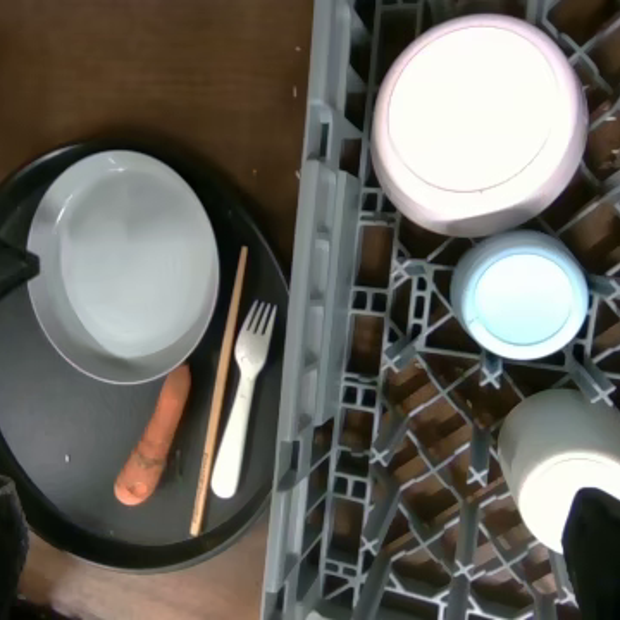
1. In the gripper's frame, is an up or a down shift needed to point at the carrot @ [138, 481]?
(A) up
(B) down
(B) down
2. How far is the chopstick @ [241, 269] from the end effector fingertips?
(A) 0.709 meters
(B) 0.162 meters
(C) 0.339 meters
(C) 0.339 meters
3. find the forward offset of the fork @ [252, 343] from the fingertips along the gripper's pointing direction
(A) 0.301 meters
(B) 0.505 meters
(A) 0.301 meters
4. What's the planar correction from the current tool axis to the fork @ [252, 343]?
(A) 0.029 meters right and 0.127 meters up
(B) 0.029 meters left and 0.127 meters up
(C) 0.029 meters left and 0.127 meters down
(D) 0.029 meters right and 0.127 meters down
(C) 0.029 meters left and 0.127 meters down
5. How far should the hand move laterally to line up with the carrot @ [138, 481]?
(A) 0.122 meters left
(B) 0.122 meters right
(A) 0.122 meters left
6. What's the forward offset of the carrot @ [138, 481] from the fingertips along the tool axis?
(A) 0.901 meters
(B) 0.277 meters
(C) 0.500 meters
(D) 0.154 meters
(B) 0.277 meters
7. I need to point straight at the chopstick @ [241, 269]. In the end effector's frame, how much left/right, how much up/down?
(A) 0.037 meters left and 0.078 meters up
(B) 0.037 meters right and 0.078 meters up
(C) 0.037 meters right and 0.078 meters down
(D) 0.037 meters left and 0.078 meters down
(D) 0.037 meters left and 0.078 meters down
